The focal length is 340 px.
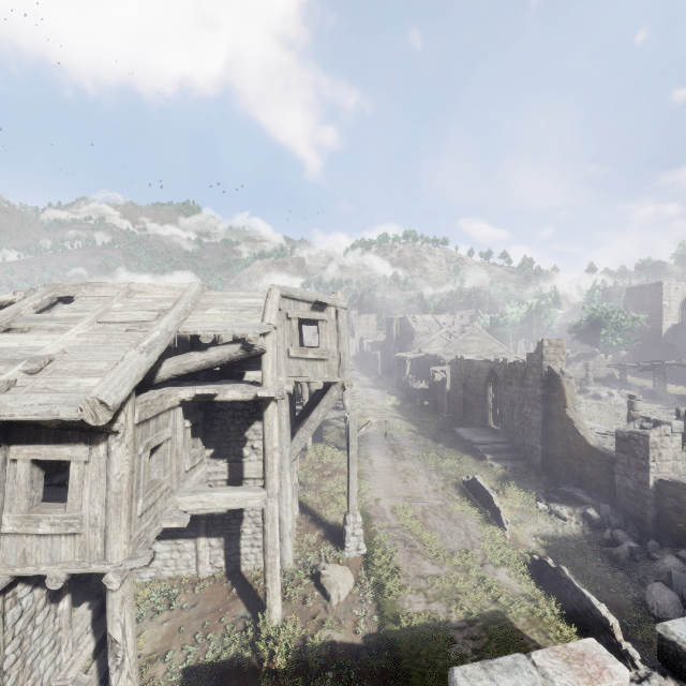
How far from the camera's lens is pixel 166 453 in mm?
8211

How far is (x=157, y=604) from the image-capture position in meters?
10.1

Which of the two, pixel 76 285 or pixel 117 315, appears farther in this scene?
pixel 76 285

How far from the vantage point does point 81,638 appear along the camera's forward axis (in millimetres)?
8445

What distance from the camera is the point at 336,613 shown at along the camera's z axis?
9.52 meters

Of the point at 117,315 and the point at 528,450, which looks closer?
the point at 117,315

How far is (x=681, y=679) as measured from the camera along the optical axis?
2986 mm

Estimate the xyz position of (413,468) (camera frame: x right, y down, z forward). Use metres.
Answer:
(3.64, 6.53, 17.80)

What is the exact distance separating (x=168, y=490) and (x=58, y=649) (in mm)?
3897

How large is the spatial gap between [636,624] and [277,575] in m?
9.75

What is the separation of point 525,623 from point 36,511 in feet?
37.9

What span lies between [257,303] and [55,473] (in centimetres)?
840

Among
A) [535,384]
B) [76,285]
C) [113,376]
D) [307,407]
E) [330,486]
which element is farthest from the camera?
[535,384]

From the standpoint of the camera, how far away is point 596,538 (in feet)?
41.1

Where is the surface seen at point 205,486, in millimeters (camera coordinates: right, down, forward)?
(-3906, 4058, 9727)

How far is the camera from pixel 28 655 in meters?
6.84

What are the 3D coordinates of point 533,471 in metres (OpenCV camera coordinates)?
(9.86, 6.64, 17.78)

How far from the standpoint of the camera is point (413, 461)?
18719 mm

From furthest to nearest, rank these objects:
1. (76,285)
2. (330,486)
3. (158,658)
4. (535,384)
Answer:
(535,384) > (330,486) > (76,285) > (158,658)

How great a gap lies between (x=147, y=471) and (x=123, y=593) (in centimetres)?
213

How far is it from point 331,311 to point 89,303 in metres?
7.11

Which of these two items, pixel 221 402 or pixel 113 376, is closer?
pixel 113 376

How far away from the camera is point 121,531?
640 centimetres
